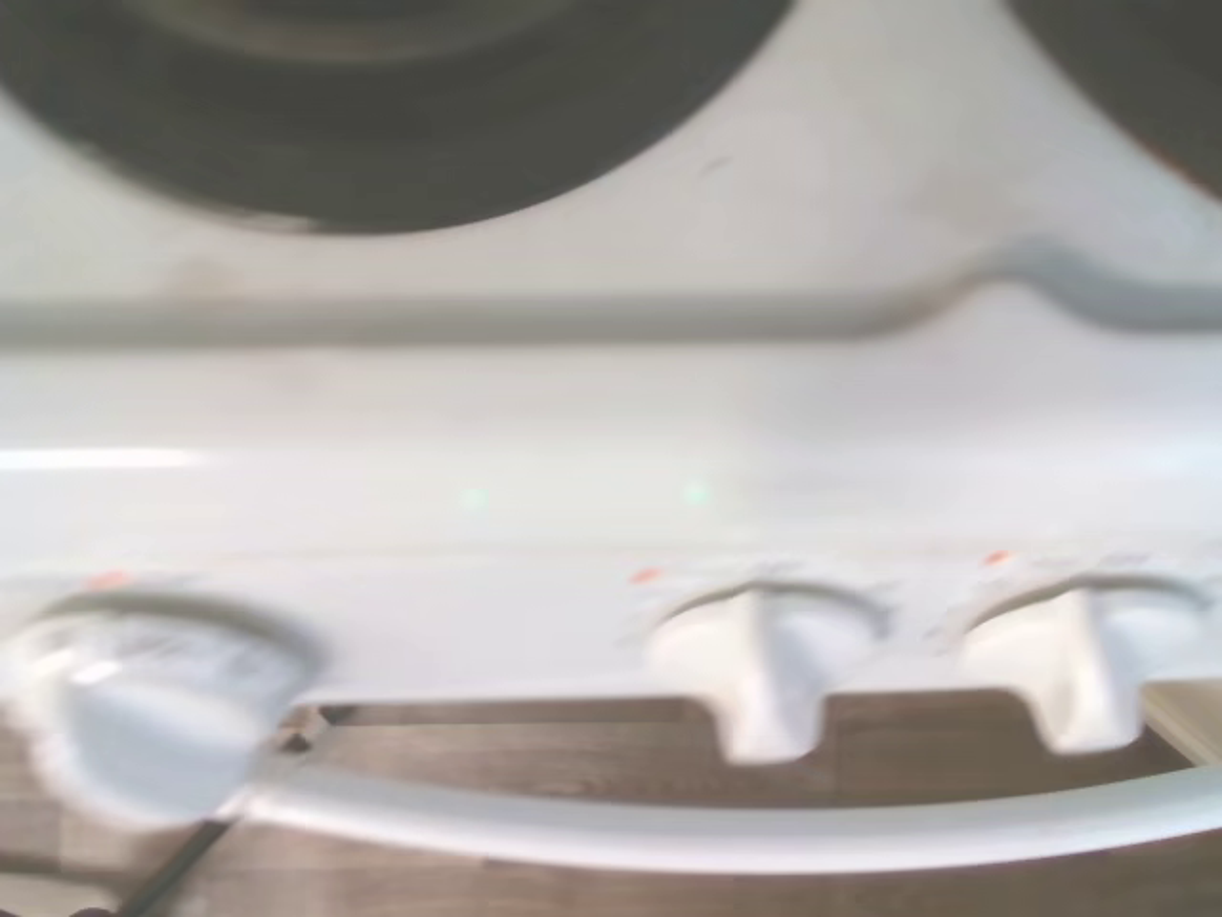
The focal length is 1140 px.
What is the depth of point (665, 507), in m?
0.209
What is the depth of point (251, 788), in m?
0.336
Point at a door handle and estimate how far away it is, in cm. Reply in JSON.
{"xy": [671, 833], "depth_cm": 34.1}
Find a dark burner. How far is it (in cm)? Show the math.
Location: (380, 94)
Edge pixels: (33, 116), (688, 116)
Span in pixels = 688 - 33 = 655 px
Actual span: about 11.9 cm
Depth = focal length * actual span / span in pixels = 1140 * 11.9 / 655 = 20.7 cm
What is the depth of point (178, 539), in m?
0.212
